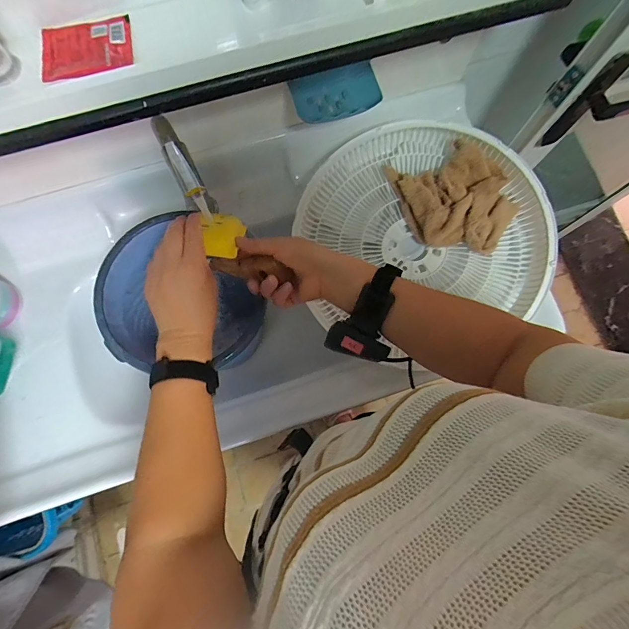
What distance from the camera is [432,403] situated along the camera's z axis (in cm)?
25.6

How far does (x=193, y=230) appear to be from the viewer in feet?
1.36

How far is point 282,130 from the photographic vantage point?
0.59m

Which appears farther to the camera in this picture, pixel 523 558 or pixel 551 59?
pixel 551 59

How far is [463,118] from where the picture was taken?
62.7cm

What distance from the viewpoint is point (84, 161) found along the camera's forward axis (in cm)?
60.1

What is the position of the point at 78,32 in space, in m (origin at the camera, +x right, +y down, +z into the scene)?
(-0.232, -0.277, 0.363)

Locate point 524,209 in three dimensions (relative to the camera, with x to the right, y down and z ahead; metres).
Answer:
(0.326, -0.163, 0.573)

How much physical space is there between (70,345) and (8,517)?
25.7 cm

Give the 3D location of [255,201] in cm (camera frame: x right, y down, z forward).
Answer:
(-10.9, -21.0, 68.6)

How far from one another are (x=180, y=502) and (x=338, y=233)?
1.529 feet

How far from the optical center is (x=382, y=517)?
8.17 inches

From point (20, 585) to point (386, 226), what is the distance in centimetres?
94.0

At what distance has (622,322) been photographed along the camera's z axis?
1249mm

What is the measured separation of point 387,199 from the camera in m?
0.62

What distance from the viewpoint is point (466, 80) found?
586 millimetres

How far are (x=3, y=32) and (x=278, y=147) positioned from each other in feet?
1.17

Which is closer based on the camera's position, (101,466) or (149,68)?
(149,68)

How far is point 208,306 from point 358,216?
0.34 meters

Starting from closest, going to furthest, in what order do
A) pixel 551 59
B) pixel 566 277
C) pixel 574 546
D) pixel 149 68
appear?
1. pixel 574 546
2. pixel 149 68
3. pixel 551 59
4. pixel 566 277

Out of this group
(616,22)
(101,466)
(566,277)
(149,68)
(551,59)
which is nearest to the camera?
(149,68)

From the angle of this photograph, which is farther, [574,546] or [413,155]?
[413,155]

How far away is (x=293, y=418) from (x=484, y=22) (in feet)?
1.85
